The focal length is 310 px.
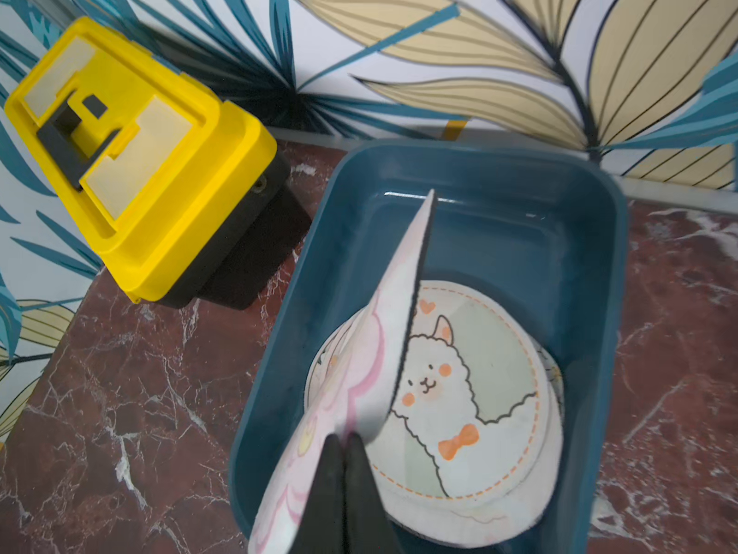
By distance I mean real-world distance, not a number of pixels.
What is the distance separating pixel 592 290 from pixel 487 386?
0.10 metres

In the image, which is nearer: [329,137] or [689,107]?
[689,107]

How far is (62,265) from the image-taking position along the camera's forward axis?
1.542 ft

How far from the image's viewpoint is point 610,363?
8.74 inches

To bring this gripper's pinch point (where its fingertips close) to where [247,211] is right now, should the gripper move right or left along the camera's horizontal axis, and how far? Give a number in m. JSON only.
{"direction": "left", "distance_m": 0.103}

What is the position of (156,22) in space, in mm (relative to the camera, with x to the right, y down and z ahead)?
(-273, -304, 369)

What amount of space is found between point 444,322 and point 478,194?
13.0 centimetres

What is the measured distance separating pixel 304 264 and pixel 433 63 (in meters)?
0.22

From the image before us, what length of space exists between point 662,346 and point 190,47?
59.5cm

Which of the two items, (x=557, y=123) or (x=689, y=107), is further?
(x=557, y=123)

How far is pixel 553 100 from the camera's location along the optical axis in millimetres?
299

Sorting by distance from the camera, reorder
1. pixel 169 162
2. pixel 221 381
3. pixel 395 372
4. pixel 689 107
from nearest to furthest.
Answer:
pixel 395 372
pixel 169 162
pixel 689 107
pixel 221 381

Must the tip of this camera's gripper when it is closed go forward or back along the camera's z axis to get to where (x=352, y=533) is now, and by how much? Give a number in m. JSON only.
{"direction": "back", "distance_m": 0.032}

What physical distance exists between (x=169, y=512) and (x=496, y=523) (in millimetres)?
333

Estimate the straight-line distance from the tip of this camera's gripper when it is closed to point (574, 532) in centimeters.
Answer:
19.3

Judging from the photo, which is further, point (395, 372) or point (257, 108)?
point (257, 108)

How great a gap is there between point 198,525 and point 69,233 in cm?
46.8

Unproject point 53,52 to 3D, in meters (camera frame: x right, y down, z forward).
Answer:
(-0.374, -0.247, 0.330)

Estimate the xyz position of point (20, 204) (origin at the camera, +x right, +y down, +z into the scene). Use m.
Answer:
(-0.507, -0.098, 0.404)

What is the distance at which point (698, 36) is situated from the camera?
22.8 cm

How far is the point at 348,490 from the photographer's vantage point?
7.3 centimetres

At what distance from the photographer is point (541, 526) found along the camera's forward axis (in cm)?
23.9

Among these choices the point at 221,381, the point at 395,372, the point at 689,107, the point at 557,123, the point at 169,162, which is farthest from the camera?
the point at 221,381

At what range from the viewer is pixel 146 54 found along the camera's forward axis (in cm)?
28.1

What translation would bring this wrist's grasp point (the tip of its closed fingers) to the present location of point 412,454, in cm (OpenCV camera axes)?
(4.4, 9.0, 17.2)

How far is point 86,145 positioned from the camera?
0.29 m

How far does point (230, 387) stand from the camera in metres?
0.35
